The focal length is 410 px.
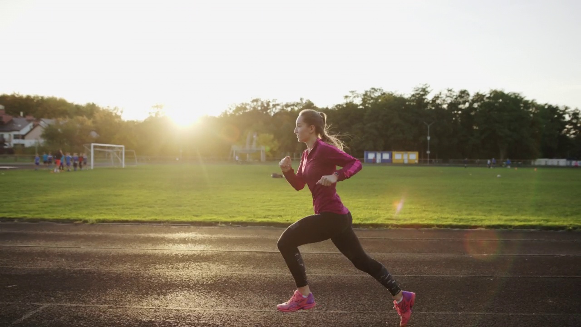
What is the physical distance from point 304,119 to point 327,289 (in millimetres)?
2484

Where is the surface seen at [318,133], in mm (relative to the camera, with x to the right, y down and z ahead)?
(312, -327, 4477)

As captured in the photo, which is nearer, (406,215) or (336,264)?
(336,264)

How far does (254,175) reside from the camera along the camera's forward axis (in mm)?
35844

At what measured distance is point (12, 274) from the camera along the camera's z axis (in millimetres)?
6102

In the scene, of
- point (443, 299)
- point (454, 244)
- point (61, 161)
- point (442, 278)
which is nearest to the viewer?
point (443, 299)

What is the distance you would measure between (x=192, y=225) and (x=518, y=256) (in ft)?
24.8

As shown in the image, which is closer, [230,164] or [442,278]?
[442,278]

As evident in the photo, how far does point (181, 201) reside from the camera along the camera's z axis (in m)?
16.1

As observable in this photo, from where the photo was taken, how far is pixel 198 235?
9.41 m

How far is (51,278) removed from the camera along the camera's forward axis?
5.96 m

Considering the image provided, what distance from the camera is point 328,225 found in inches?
164

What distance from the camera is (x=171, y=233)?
970 centimetres

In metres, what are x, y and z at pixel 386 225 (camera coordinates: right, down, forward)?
(2.57, 1.66, 10.85)

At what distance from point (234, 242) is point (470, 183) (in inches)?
914

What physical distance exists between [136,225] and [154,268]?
15.1ft

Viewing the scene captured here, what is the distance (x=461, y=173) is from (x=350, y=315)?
41310mm

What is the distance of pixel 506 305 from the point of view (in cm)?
495

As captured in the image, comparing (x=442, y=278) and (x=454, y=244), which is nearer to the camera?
(x=442, y=278)

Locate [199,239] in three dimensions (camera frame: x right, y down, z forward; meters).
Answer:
(-2.03, 1.67, 9.03)

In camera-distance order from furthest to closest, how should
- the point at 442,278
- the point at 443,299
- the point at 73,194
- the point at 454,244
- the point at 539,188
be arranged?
the point at 539,188, the point at 73,194, the point at 454,244, the point at 442,278, the point at 443,299

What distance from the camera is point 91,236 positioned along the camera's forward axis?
30.2 ft

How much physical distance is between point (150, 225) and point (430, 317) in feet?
26.8
